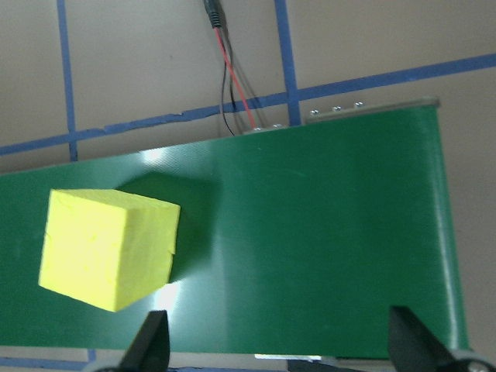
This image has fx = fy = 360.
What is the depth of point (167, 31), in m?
0.347
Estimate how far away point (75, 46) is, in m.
0.380
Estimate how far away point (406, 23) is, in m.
0.283
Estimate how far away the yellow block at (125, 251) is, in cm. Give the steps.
Physical span: about 8.4 cm
Edges: (44, 241), (173, 258)
Apparent span = sqrt((173 - 44)^2 + (258 - 241)^2) = 130 px
Distance = focal length * physical span / apparent span = 360 * 8.4 / 130 = 23.3 cm
